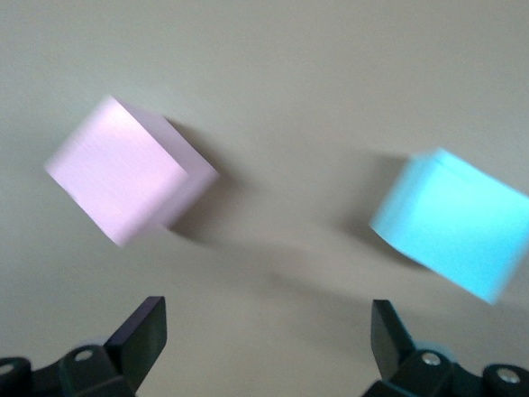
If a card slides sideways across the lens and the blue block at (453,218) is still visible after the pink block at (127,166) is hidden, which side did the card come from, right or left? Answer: left
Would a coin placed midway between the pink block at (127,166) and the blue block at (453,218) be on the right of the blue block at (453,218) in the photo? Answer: no
